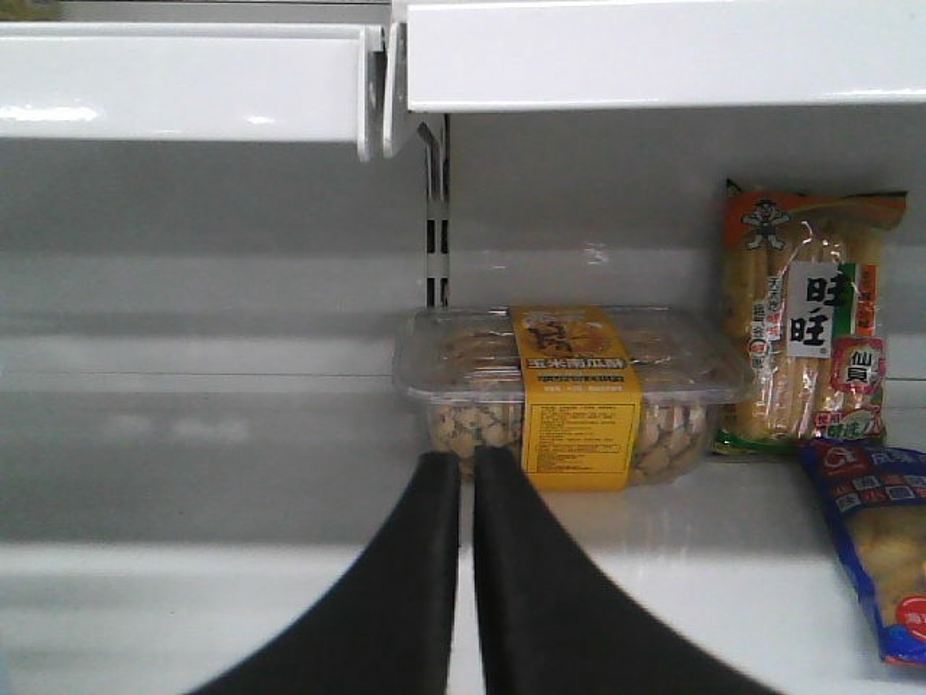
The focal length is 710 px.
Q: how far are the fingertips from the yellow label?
339 mm.
